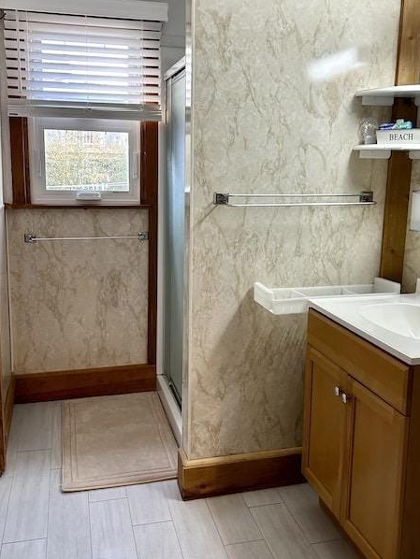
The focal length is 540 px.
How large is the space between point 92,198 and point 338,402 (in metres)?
1.91

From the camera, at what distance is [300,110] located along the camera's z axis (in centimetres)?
226

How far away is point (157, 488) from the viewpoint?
250 cm

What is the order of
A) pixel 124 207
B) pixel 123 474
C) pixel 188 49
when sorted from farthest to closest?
pixel 124 207 → pixel 123 474 → pixel 188 49

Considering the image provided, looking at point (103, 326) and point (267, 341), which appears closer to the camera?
point (267, 341)

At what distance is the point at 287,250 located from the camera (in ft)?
7.79

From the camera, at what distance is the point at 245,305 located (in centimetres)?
237

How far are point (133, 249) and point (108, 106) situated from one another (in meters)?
0.87

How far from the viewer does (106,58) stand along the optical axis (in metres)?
3.04

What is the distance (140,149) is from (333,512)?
2.21m

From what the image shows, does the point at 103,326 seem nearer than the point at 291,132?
No

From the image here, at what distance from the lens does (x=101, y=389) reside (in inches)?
135

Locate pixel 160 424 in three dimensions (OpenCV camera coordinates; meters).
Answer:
(-0.28, 0.81, 3.06)

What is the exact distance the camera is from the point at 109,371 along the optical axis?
3425mm

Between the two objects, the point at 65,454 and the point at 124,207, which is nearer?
the point at 65,454

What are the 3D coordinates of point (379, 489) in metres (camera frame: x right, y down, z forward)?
(0.54, 0.67, 1.78)

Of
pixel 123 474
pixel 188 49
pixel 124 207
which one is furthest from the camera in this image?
pixel 124 207

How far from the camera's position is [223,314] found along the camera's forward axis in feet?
7.73

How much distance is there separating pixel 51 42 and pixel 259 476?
98.9 inches

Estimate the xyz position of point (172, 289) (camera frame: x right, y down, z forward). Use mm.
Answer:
(-226, 58, 3246)

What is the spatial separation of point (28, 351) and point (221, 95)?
2007mm

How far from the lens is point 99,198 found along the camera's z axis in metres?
3.21

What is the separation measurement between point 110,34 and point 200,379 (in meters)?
2.01
